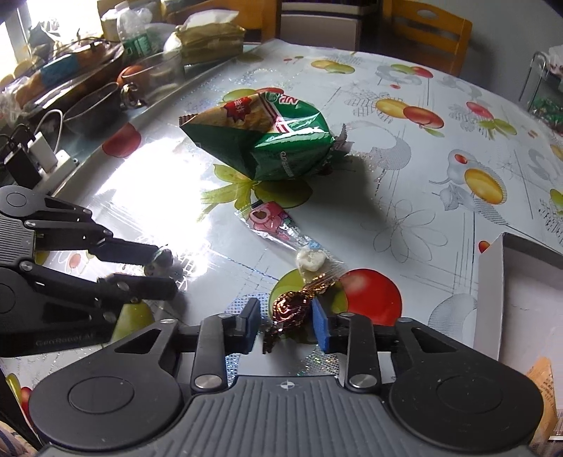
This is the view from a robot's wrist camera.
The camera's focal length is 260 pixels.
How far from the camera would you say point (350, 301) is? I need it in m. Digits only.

0.18

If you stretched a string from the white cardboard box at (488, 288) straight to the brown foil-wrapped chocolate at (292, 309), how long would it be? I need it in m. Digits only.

0.14

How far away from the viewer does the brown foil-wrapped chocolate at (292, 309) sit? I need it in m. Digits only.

0.16

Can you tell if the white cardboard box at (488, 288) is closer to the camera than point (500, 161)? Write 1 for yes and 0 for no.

1

